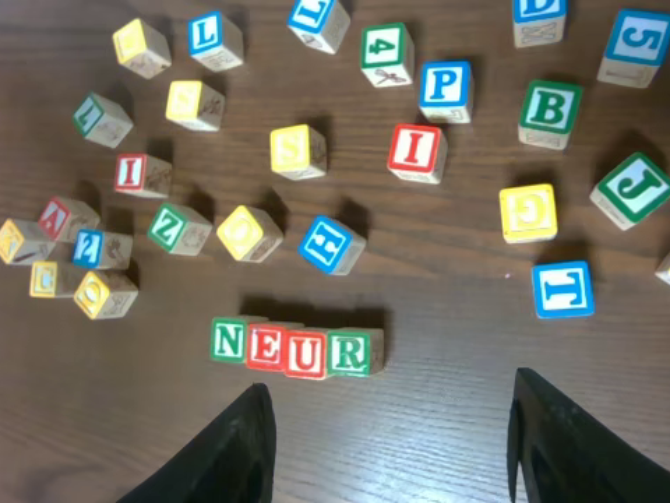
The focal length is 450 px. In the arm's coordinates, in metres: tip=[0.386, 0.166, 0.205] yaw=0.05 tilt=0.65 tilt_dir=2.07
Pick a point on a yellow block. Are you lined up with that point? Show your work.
Yellow block: at (525, 201)
Spot straight below the gripper: (482, 348)
Offset right in the image ≈ 0.030 m
Offset up in the image ≈ 0.088 m
Image right, in the arm's axes = (cos(yaw), sin(yaw)) = (cos(0.05), sin(0.05)) = (0.999, 0.050)
Image up, in the arm's axes = (-sin(yaw), cos(yaw)) = (-0.050, 0.999)
Move = offset right × image right + offset up × image up = 0.030 × (0.999, 0.050) + 0.088 × (-0.050, 0.999) = (0.026, 0.089) m
New position = tip + move = (0.386, 0.166) + (0.026, 0.089) = (0.412, 0.255) m
Length of the move = √(0.026² + 0.089²) = 0.093 m
Lined up (within 0.02 m)? 0.093 ≥ 0.02, so no
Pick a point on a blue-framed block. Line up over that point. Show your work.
Blue-framed block: at (581, 288)
Spot straight below the gripper: (482, 348)
Offset right in the image ≈ 0.059 m
Offset up in the image ≈ 0.037 m
Image right, in the arm's axes = (cos(yaw), sin(yaw)) = (cos(0.05), sin(0.05)) = (0.999, 0.050)
Image up, in the arm's axes = (-sin(yaw), cos(yaw)) = (-0.050, 0.999)
Move = offset right × image right + offset up × image up = 0.059 × (0.999, 0.050) + 0.037 × (-0.050, 0.999) = (0.057, 0.040) m
New position = tip + move = (0.386, 0.166) + (0.057, 0.040) = (0.443, 0.206) m
Length of the move = √(0.057² + 0.040²) = 0.070 m
Lined up before moving (within 0.02 m)? 0.070 ≥ 0.02, so no
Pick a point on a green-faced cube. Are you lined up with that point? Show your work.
Green-faced cube: at (637, 187)
Spot straight below the gripper: (482, 348)
Offset right in the image ≈ 0.090 m
Offset up in the image ≈ 0.092 m
Image right, in the arm's axes = (cos(yaw), sin(yaw)) = (cos(0.05), sin(0.05)) = (0.999, 0.050)
Image up, in the arm's axes = (-sin(yaw), cos(yaw)) = (-0.050, 0.999)
Move = offset right × image right + offset up × image up = 0.090 × (0.999, 0.050) + 0.092 × (-0.050, 0.999) = (0.085, 0.096) m
New position = tip + move = (0.386, 0.166) + (0.085, 0.096) = (0.471, 0.262) m
Length of the move = √(0.085² + 0.096²) = 0.128 m
Lined up (within 0.02 m)? 0.128 ≥ 0.02, so no
